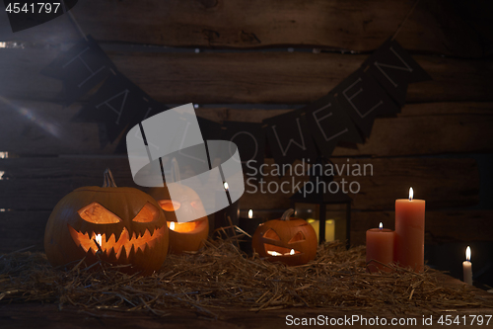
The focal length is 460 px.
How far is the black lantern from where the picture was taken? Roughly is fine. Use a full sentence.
The distance from the camera to the black lantern comes out to 4ft.
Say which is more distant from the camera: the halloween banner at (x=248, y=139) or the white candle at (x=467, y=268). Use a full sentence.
Measured from the camera, the farther of the halloween banner at (x=248, y=139) and the white candle at (x=467, y=268) is the halloween banner.
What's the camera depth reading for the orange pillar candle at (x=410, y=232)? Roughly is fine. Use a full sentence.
Along the camera's viewing axis, the orange pillar candle at (x=410, y=232) is 4ft out.
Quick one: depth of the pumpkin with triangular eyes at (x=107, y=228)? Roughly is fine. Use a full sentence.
The z-distance from the camera to the pumpkin with triangular eyes at (x=107, y=228) is 3ft.
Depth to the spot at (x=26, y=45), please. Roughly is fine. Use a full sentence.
The spot at (x=26, y=45) sits 5ft from the camera.
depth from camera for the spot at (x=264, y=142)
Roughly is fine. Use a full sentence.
In camera coordinates, the spot at (x=264, y=142) has a depth of 5ft.
